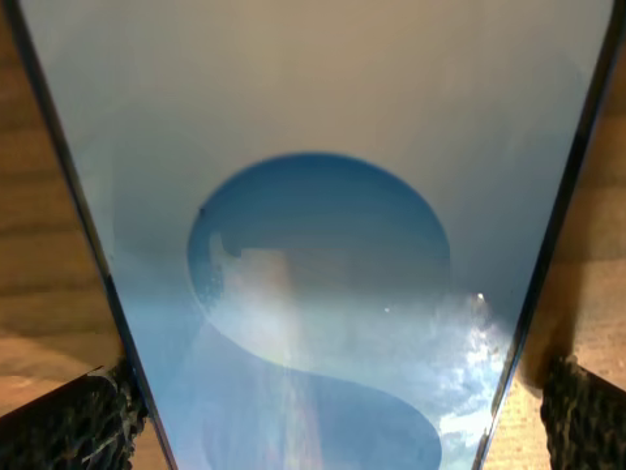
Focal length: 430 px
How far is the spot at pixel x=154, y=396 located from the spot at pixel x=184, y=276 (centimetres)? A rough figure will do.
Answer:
Approx. 4 cm.
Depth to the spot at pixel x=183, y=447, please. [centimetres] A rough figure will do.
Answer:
Approx. 11 cm.
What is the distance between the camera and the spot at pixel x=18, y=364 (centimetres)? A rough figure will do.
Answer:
Approx. 10 cm.
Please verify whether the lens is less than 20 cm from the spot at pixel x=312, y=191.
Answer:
Yes.
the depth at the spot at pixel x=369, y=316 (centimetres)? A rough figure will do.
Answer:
Approx. 8 cm.
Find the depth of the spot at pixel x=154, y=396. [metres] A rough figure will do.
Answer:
Approx. 0.10 m.
